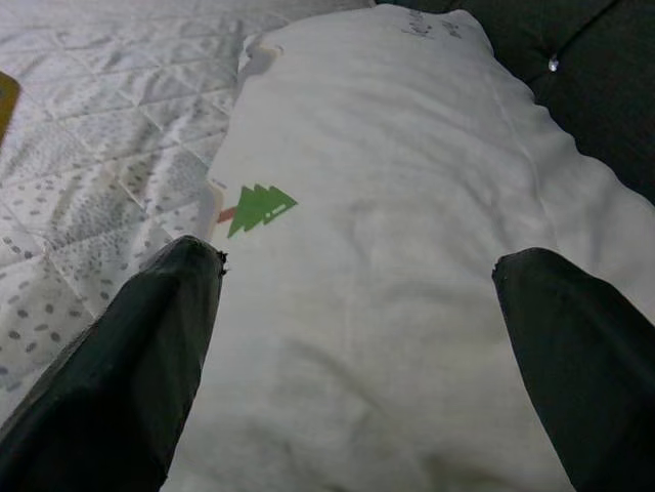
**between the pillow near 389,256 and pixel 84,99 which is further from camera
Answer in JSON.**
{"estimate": "pixel 84,99"}

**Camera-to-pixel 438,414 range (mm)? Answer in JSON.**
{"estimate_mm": 181}

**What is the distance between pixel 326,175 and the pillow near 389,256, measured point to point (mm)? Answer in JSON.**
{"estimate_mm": 69}

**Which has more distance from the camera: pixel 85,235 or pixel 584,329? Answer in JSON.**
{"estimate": "pixel 85,235"}

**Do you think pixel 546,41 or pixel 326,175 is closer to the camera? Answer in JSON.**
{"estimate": "pixel 326,175"}

